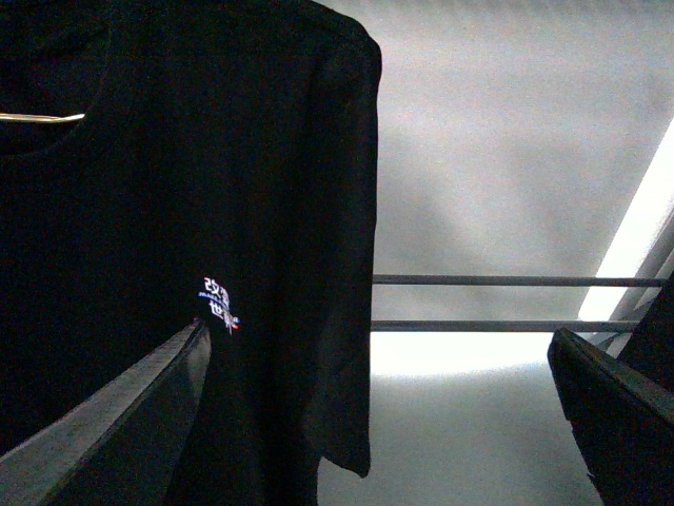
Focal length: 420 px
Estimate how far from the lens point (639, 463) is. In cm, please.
I'd say 7.4 centimetres.
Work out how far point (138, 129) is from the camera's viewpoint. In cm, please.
I'd estimate 22.4 centimetres.
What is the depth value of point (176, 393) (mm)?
Around 83 millimetres.
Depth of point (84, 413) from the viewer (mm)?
Point (84, 413) sits about 68 millimetres away.
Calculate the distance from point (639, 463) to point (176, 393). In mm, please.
They're about 86 millimetres apart.
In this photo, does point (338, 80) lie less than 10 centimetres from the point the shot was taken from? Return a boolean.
False
